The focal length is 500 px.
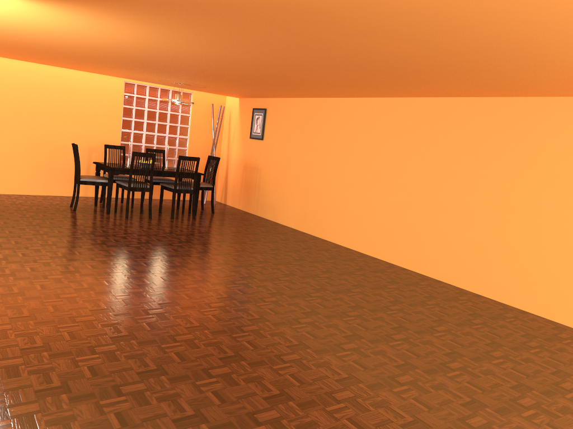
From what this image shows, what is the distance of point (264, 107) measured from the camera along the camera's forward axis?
284 inches

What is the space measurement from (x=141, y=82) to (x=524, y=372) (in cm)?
638

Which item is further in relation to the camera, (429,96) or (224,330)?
(429,96)

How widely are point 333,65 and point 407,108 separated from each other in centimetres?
169

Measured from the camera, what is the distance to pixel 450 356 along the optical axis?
9.51 feet

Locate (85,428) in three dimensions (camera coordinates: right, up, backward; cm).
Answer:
(-74, -79, -182)

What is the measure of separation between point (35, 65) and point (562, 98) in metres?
6.13

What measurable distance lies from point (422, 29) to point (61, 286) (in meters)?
2.70

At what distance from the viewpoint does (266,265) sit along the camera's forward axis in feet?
14.8

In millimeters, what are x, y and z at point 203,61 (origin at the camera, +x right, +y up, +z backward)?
(-701, 1304, -4212)

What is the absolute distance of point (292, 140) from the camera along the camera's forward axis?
21.8 ft

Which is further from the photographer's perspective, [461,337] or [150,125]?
[150,125]

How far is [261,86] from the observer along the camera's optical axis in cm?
566

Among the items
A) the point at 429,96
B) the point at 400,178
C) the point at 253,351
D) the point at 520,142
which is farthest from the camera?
the point at 400,178

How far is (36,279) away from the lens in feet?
11.1

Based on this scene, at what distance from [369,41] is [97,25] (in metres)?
1.77

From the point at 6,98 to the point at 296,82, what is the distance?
3.98 m

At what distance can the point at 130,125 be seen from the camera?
7365 millimetres

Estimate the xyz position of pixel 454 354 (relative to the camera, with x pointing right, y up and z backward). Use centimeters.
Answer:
(99, -83, -293)

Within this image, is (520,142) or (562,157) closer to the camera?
(562,157)

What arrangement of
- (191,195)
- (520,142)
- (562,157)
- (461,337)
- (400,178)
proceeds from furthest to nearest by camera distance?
(191,195) > (400,178) > (520,142) > (562,157) > (461,337)

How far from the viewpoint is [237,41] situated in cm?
314

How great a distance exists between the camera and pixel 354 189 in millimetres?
5667
